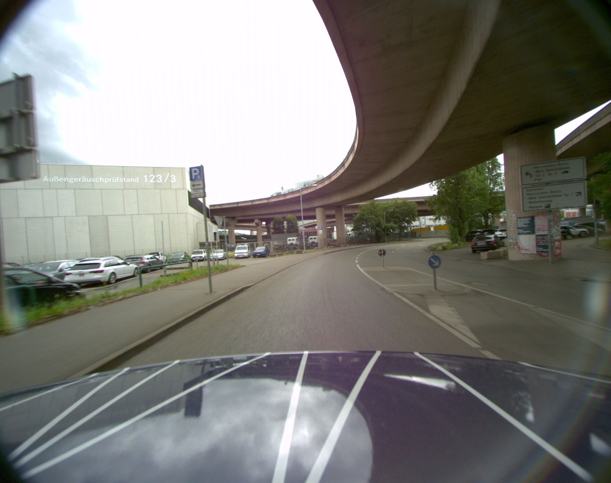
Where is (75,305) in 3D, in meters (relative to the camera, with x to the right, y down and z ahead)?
(-5.89, 1.57, 5.46)

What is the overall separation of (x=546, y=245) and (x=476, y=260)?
11.4 feet

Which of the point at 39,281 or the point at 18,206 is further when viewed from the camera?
the point at 18,206

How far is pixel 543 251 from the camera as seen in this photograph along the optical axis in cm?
1100

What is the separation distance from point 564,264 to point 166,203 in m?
46.9

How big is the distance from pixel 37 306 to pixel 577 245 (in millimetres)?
32372

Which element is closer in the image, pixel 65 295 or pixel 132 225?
pixel 65 295

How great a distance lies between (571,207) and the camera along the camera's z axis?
32.2 ft

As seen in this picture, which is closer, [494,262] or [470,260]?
[494,262]

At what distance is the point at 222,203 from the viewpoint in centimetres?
6149

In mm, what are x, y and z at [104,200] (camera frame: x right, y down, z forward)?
(-33466, -7139, 35477)

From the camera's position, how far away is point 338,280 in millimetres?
9011

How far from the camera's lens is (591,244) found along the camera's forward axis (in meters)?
17.8

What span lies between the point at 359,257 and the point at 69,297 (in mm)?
18642

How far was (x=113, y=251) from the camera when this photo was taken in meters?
35.8

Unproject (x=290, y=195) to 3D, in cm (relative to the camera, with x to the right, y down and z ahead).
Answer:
(-350, -1035, 4579)

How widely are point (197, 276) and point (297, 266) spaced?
249 inches

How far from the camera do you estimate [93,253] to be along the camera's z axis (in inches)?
1381

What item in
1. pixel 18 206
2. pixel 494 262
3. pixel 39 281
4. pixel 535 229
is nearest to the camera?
pixel 39 281

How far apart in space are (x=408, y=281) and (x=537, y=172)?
338 inches

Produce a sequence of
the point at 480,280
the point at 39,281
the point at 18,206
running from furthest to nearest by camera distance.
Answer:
1. the point at 18,206
2. the point at 480,280
3. the point at 39,281

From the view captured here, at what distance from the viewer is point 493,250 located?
16.6 m

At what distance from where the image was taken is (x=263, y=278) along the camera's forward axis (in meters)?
9.78
